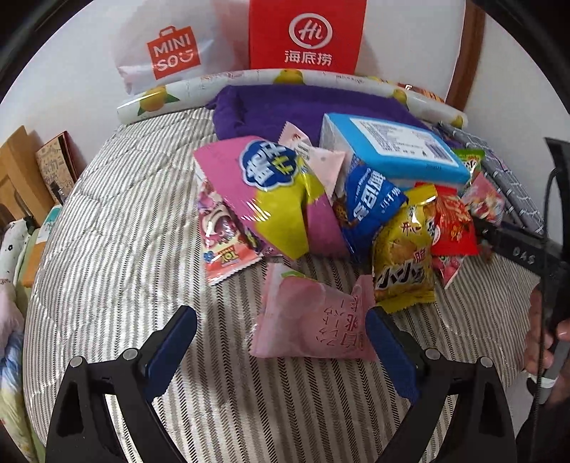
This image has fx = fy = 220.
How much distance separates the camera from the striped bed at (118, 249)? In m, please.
About 0.150 metres.
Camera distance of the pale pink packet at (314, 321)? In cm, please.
About 11.1 centimetres.
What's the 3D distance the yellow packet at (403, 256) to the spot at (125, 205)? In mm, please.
About 248 millimetres.
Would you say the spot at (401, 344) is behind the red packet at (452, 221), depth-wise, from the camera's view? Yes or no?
No.
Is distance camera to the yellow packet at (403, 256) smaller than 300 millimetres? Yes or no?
Yes.
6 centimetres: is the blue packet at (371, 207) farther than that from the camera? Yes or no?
Yes.
